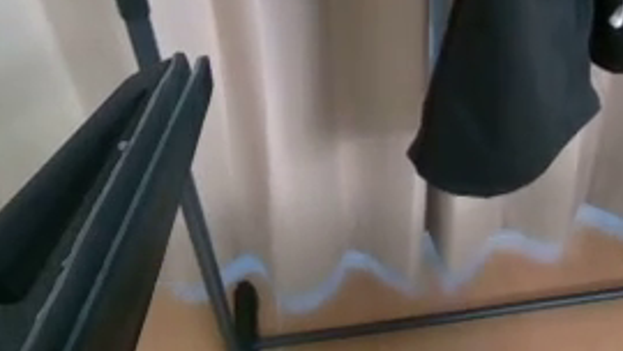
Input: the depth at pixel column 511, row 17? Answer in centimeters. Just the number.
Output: 55.1
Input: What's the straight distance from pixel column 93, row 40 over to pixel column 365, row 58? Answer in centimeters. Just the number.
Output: 36.1
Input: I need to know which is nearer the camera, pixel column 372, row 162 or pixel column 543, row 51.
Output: pixel column 543, row 51
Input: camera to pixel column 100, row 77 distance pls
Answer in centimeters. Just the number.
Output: 105.5
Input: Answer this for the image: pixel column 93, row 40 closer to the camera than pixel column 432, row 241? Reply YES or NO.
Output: YES.
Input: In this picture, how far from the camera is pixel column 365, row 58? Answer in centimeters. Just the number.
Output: 106.3
